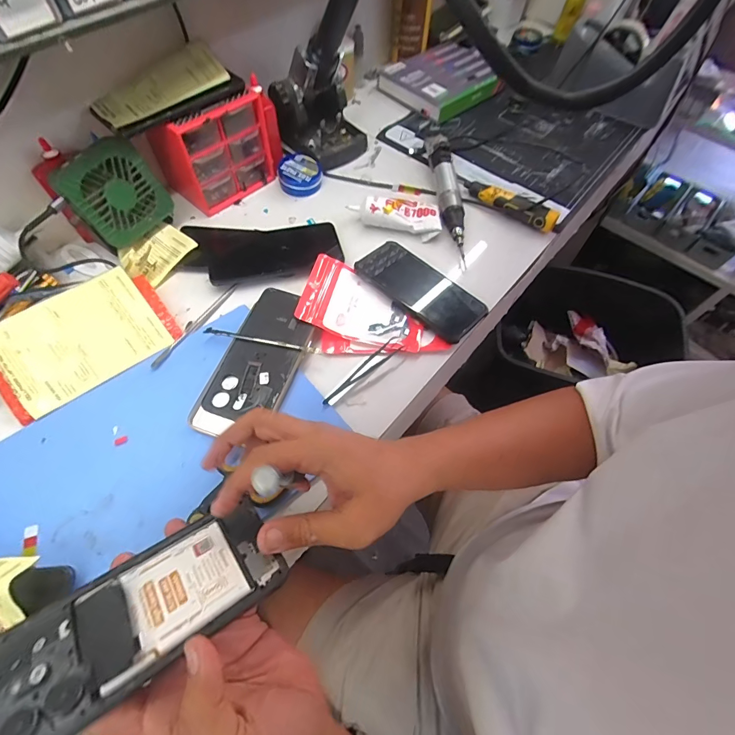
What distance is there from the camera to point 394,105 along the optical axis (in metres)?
0.753

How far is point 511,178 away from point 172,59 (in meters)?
0.485

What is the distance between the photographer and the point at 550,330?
1.039 meters

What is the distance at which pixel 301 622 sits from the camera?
51.3cm

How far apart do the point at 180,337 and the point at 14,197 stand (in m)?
0.243

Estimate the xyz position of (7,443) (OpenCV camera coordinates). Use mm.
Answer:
(-350, 73, 380)

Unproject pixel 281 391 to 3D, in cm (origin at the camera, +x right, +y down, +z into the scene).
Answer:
(-9.0, 2.5, 41.1)

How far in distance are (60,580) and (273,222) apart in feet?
1.523

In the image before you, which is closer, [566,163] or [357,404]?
[357,404]

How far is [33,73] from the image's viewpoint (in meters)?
0.417

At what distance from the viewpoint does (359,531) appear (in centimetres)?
25.8

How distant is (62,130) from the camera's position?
45.1 centimetres

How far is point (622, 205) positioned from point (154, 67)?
129.4cm

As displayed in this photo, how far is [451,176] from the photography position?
58.6 centimetres

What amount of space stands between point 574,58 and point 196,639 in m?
1.133

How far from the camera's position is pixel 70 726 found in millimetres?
201

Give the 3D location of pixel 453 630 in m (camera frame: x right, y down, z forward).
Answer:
(0.085, 0.262, 0.389)

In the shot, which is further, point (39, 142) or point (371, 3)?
point (371, 3)

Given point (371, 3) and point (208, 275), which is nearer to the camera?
point (208, 275)

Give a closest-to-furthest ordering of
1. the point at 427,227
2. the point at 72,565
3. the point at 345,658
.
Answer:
1. the point at 72,565
2. the point at 345,658
3. the point at 427,227

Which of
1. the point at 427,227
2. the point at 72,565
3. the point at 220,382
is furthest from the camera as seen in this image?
the point at 427,227

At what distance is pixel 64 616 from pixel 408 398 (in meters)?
0.321

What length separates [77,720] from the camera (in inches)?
7.97
